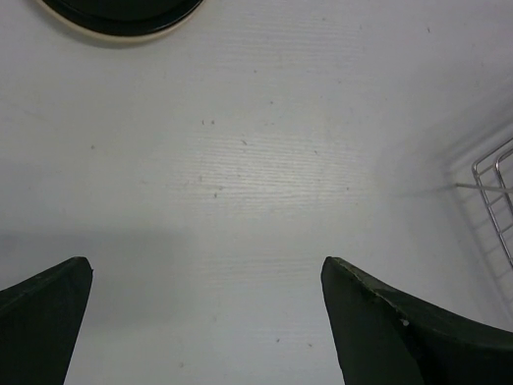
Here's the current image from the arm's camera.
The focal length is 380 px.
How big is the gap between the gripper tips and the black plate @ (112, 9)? 21.2 centimeters.
